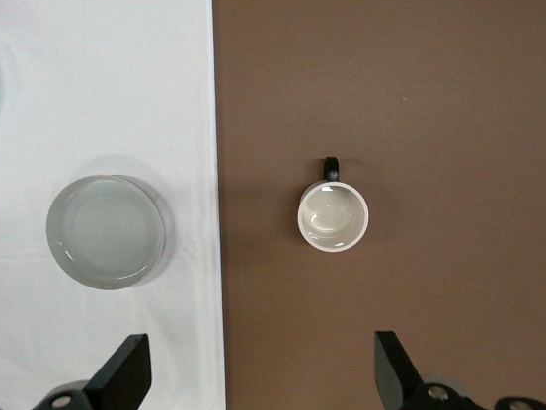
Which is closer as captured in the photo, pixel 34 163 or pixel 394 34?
pixel 394 34

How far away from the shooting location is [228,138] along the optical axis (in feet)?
1.913

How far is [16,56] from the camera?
0.584 meters

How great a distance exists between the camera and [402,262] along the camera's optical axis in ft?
1.952

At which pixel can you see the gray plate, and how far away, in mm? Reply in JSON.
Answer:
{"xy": [106, 232], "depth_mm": 613}

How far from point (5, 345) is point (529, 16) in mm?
976

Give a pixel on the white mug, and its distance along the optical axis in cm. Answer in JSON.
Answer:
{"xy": [334, 217], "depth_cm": 58.5}

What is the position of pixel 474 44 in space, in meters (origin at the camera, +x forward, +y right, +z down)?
(0.535, 0.292, -0.232)

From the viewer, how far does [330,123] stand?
570 millimetres

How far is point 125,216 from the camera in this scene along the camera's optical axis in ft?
1.982

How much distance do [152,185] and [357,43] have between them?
0.376 m

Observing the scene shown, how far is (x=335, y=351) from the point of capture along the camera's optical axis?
626mm

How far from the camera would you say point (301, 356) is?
0.632 meters

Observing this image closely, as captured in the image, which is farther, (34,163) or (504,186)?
(34,163)

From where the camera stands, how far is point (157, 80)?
0.575 m

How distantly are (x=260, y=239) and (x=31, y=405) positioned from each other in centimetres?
50.4

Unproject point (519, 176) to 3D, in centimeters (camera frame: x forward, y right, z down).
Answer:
(56.0, 37.4, -4.3)

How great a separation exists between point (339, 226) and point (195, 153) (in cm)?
24.6

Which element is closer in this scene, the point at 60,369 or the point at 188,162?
the point at 188,162
